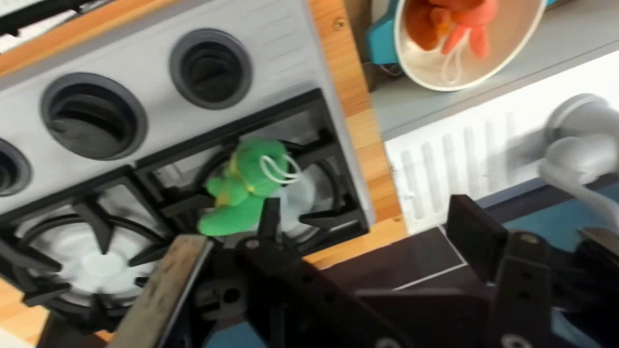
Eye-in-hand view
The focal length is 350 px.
> Quick one: depth of the stove @ (290, 58) in cm? Digits only.
21.9
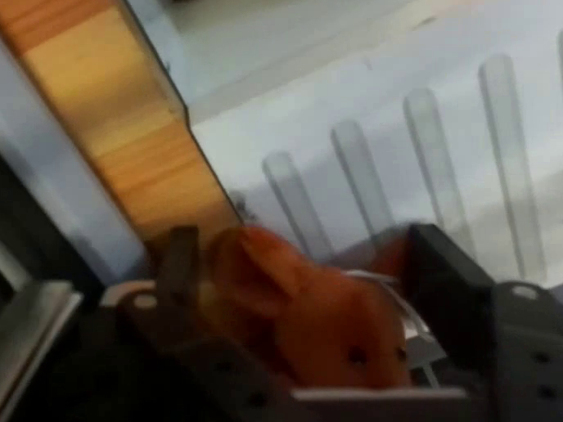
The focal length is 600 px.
> Quick one: depth of the white ribbed ledge @ (464, 178) in cm? Digits only.
16.5
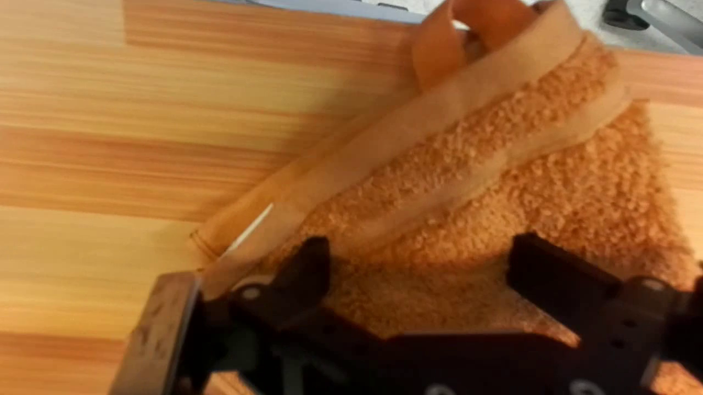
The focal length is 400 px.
> Quick one: depth of the orange towel @ (494, 202) in cm? Digits only.
13.8
